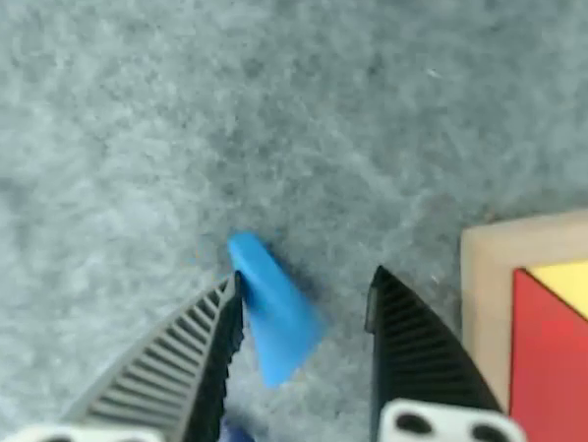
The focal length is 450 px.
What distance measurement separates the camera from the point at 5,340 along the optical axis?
14.0cm

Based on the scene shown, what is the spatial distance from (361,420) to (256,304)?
0.065 m

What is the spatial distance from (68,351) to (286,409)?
74 mm

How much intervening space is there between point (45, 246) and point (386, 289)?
0.097 metres

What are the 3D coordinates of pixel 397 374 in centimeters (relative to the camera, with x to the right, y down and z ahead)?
(2.1, 3.0, 8.8)

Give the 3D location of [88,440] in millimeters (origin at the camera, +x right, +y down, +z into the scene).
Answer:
(-33, 36, 71)

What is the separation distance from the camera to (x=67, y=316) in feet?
0.449

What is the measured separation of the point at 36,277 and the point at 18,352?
0.102 feet

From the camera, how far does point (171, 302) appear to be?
0.136m

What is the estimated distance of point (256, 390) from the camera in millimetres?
144

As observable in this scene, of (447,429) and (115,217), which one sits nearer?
(447,429)

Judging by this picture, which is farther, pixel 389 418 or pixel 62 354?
pixel 62 354

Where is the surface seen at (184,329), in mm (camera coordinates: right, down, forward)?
(-25, 24, 99)

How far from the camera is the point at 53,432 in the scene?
0.235ft

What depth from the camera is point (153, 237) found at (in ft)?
0.416

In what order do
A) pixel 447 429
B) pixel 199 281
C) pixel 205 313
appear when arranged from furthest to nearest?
pixel 199 281 → pixel 205 313 → pixel 447 429

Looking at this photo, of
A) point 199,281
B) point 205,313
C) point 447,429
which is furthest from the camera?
point 199,281

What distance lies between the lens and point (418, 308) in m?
0.106

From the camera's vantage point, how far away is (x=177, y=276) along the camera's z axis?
13.3 centimetres

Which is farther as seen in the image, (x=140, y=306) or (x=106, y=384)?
(x=140, y=306)

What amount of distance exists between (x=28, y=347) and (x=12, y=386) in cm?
1.9

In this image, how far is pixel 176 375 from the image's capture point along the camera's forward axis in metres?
0.087

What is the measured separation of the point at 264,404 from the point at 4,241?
0.308 ft
